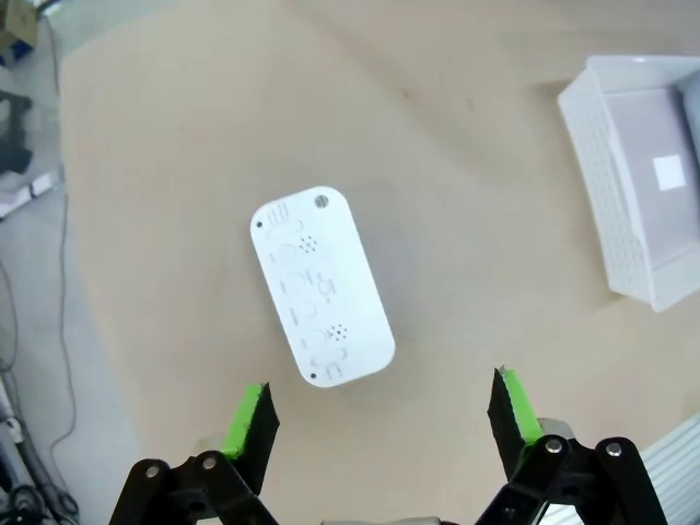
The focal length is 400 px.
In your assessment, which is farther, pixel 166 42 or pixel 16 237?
pixel 16 237

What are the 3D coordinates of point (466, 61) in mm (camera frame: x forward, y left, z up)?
(313, -105, 186)

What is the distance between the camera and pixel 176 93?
0.304m

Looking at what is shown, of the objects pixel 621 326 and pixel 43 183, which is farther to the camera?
pixel 43 183

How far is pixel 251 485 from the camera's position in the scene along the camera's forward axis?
0.368ft

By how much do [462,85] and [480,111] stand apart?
28 millimetres

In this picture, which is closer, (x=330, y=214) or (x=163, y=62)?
(x=330, y=214)

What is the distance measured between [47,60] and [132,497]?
6.081 feet

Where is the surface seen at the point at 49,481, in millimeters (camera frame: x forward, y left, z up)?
(1184, 1311, -932)

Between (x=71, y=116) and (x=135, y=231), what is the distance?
145 mm

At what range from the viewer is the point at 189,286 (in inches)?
12.23

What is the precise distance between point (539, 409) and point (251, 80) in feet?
1.295

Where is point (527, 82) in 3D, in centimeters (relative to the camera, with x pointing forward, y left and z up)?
(31.6, -16.6, 17.3)

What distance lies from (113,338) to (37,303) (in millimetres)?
1300

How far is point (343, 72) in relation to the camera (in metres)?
0.309

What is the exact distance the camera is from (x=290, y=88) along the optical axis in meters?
0.308

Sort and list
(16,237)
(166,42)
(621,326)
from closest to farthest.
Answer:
(166,42) → (621,326) → (16,237)

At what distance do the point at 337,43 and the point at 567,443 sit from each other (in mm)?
334

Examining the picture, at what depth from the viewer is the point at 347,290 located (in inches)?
10.63

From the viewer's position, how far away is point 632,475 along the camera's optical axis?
0.247 ft

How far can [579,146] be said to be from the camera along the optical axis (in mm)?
309

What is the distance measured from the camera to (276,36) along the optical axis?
12.03 inches

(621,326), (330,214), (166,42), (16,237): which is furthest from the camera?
(16,237)
